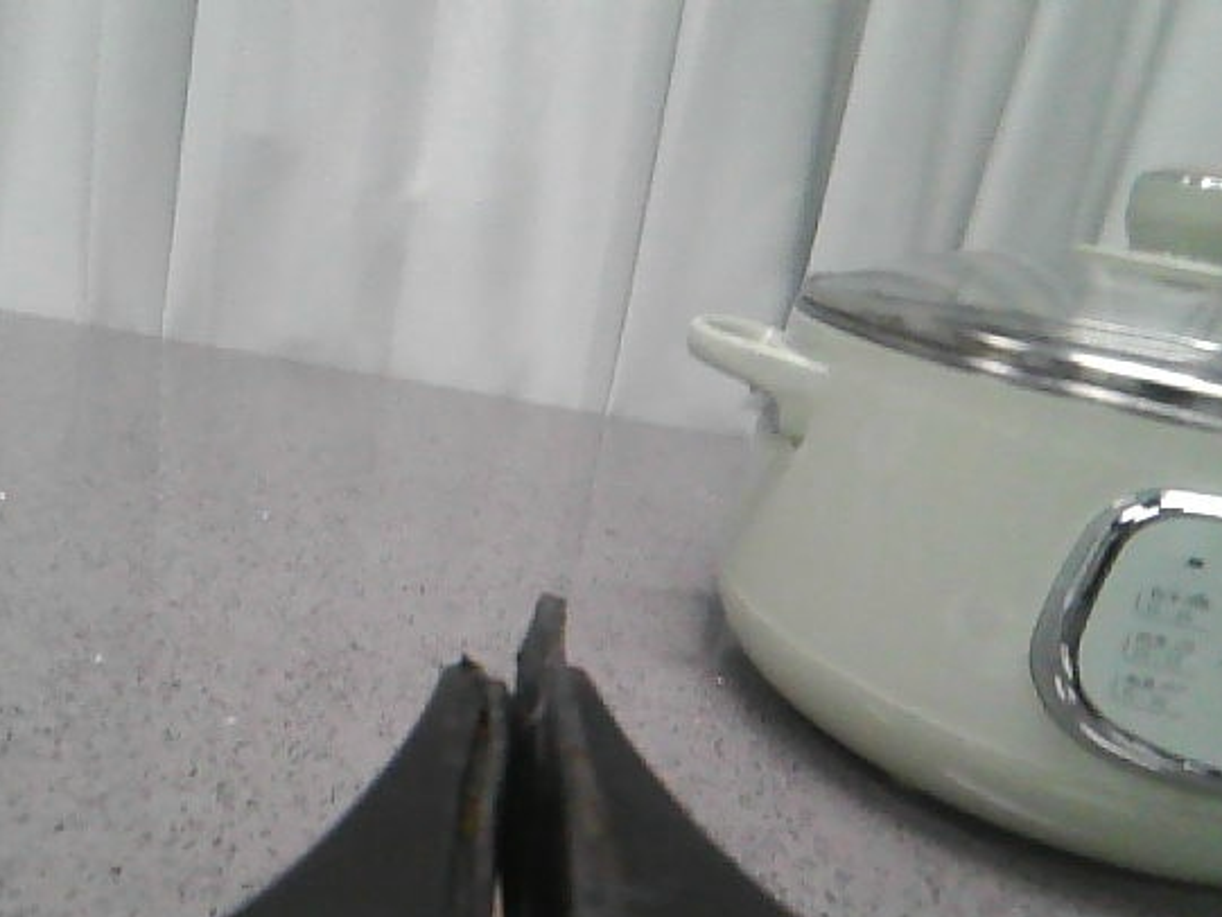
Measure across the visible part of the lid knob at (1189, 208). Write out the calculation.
Actual size ≈ 2.7 cm
Edge pixels: (1183, 257), (1195, 170)
Size in the image = √((1195 - 1183)² + (257 - 170)²) = 88 px
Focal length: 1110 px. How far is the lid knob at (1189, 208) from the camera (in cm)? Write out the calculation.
Depth = focal length × actual size / size in the image = 1110 × 2.7 / 88 = 34.1 cm
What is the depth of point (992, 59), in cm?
71.8
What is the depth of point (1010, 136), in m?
0.728
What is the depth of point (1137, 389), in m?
0.278
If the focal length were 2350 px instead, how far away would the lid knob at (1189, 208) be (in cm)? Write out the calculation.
Depth = focal length × actual size / size in the image = 2350 × 2.7 / 88 = 72.1 cm
